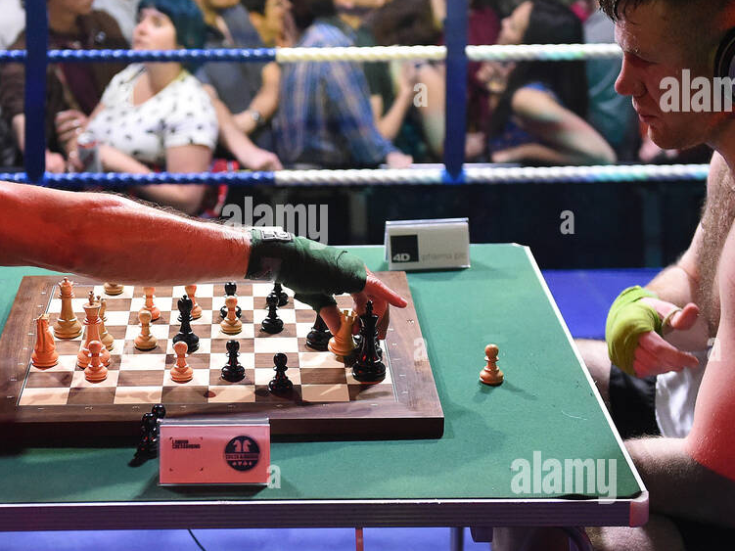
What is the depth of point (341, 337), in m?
2.086
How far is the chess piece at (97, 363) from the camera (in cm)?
202.0
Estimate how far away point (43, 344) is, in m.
2.066
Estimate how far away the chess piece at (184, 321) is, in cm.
216.6
